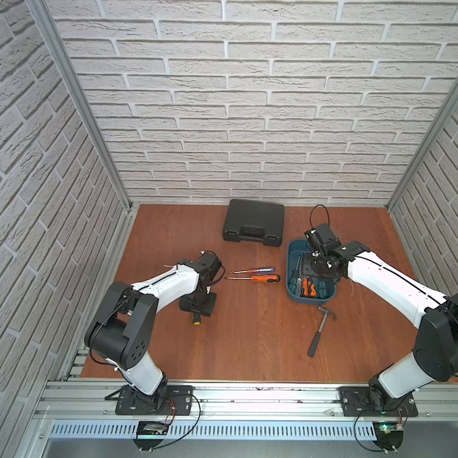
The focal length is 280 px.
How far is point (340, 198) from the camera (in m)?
1.250
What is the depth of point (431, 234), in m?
1.007
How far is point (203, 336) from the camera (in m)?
0.872
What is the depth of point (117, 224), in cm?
120.4
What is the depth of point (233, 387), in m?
0.787
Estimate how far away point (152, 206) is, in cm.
126.0
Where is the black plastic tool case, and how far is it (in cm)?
(239, 213), 116.4 cm
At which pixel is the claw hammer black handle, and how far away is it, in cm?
(312, 349), 84.4 cm
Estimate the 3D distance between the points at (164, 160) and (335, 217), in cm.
75.2
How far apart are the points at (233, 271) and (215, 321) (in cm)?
19.2
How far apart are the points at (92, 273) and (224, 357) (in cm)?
56.8
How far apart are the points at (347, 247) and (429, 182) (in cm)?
63.1
